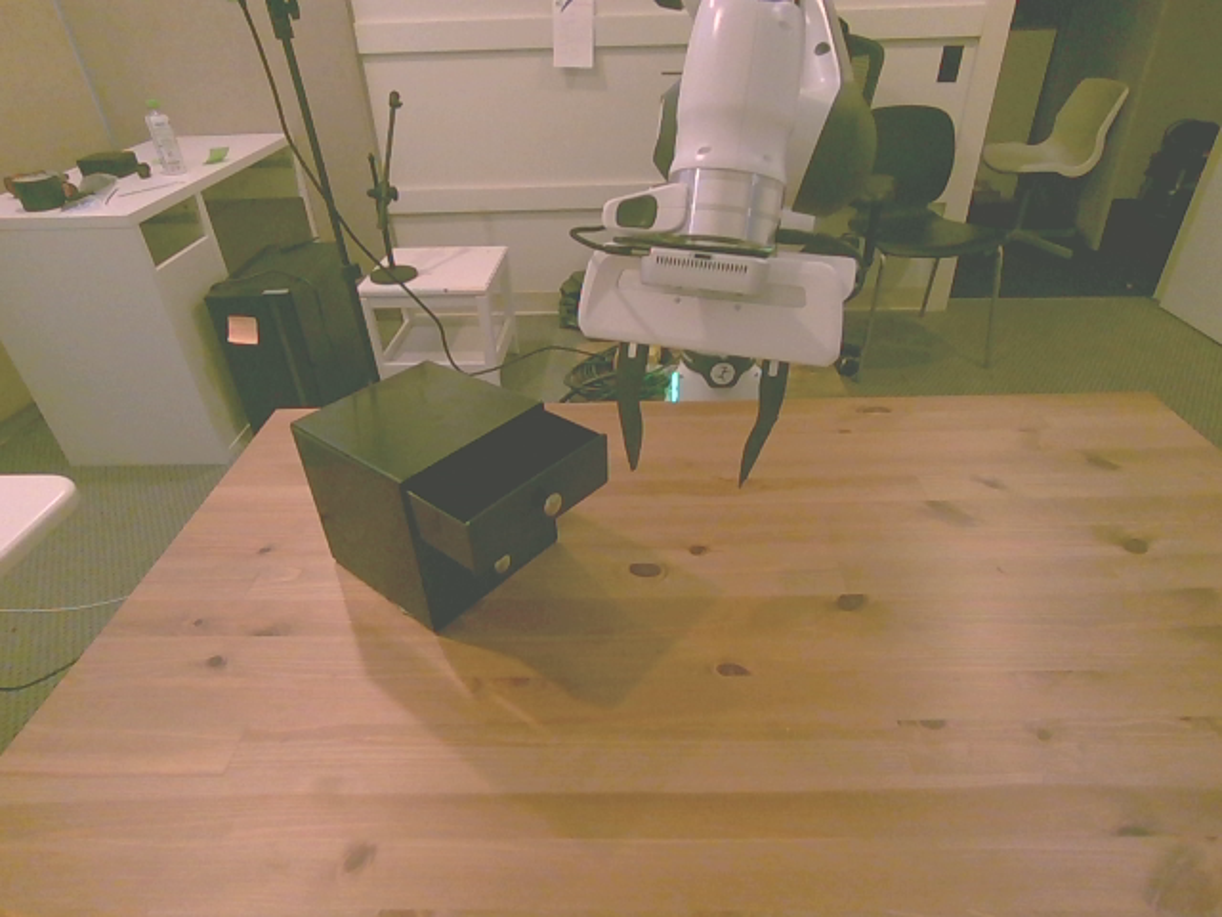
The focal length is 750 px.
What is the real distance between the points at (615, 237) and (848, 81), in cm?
26.0
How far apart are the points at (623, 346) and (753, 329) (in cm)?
10.1
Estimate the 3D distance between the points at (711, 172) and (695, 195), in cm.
2.1
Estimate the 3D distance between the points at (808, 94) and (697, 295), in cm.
20.1
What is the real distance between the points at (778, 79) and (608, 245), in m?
0.161
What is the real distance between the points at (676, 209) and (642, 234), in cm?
3.1
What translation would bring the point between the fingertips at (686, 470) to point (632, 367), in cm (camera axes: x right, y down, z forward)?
-4.3, -8.1, -1.2
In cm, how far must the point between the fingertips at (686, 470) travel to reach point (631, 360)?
9.9
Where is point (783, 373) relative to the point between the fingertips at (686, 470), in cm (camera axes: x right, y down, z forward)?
6.9, -7.3, -4.0
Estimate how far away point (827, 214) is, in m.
0.632
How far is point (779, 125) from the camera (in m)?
0.521
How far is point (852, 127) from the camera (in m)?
0.589
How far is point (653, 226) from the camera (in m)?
0.544
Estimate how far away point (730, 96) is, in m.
0.509
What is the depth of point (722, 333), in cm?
55.8
